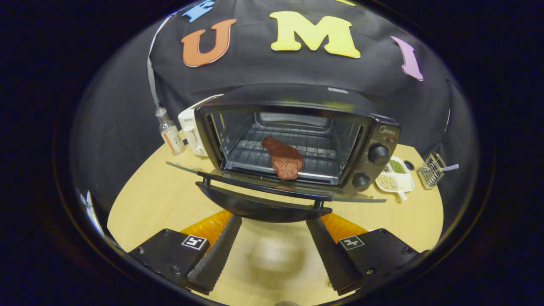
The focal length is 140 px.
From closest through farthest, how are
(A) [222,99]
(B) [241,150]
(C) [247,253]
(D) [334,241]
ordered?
(D) [334,241]
(C) [247,253]
(A) [222,99]
(B) [241,150]

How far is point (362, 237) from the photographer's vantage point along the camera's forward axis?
0.061m

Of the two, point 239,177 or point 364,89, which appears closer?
point 239,177

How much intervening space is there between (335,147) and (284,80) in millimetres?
367

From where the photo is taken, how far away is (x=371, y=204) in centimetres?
23.3

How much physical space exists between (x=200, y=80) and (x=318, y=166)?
2.148ft

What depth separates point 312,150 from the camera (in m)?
0.328

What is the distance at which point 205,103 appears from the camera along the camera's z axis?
204mm

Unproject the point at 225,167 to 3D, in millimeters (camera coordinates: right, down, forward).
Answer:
(-113, 31, 296)

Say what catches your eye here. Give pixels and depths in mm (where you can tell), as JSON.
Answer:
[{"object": "small bottle", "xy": [171, 135], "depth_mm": 362}, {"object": "steak", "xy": [283, 158], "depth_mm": 263}, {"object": "door handle", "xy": [263, 207]}, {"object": "toaster oven", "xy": [298, 140], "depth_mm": 367}, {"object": "divided dish", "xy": [397, 175]}]

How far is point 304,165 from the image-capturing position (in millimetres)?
289

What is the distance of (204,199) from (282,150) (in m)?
0.218

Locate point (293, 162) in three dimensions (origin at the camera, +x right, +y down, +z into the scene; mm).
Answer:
(34, 16, 254)

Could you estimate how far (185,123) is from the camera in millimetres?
303

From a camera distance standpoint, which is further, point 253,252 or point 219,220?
point 253,252

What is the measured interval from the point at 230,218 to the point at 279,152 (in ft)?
0.613

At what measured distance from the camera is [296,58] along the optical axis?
0.394 metres

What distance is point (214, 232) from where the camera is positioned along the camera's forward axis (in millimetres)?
85
